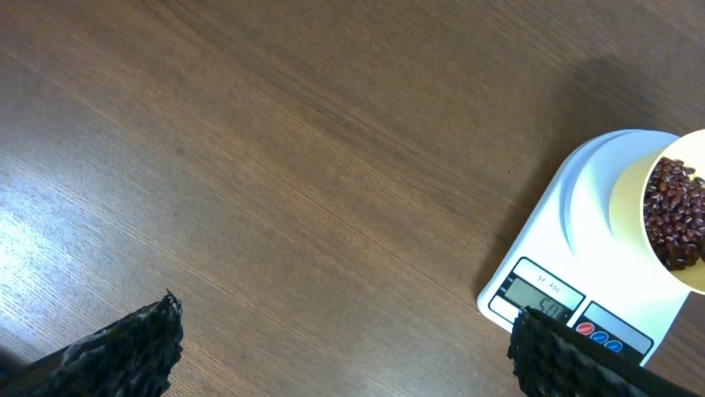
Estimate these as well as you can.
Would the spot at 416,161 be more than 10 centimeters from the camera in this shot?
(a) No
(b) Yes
(b)
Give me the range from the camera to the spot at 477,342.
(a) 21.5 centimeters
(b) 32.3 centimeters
(b)
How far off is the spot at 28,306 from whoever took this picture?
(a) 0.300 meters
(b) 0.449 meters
(a)
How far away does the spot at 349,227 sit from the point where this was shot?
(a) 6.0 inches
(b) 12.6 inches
(b)
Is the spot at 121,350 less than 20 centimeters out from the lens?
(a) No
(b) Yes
(b)
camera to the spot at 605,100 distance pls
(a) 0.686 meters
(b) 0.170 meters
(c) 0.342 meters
(c)
